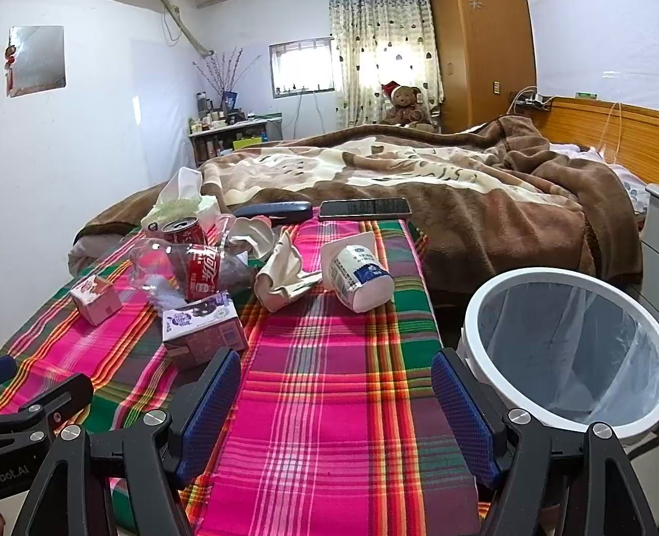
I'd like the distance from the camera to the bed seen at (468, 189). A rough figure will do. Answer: It's about 74 centimeters away.
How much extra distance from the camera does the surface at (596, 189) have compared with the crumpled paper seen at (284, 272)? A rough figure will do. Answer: Roughly 27 centimeters.
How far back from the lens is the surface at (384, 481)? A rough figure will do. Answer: 15 centimeters or so.
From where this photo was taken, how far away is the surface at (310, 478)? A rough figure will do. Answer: Roughly 16 centimeters.
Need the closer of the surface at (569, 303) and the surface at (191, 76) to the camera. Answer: The surface at (569, 303), I think.
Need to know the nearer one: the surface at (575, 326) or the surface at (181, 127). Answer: I'd say the surface at (575, 326).
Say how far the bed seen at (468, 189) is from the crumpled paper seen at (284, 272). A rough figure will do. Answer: It's about 61 centimeters.
